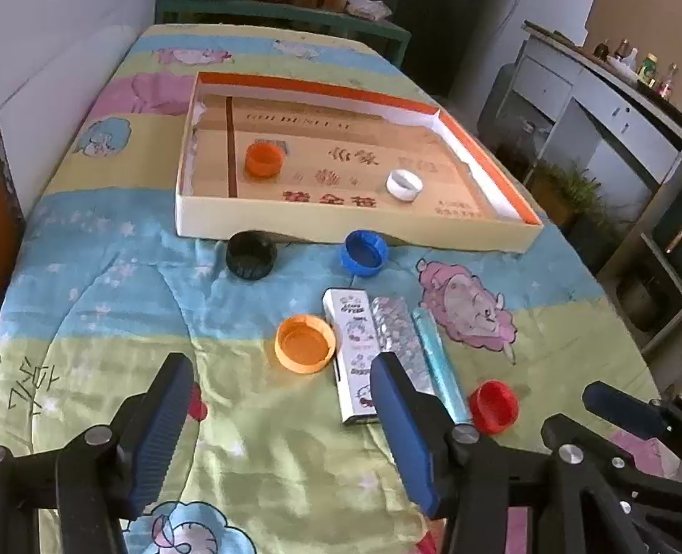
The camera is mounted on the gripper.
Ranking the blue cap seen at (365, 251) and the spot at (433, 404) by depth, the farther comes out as the blue cap seen at (365, 251).
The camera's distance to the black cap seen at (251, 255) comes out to 220 mm.
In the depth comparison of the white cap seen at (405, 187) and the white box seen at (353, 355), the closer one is the white box.
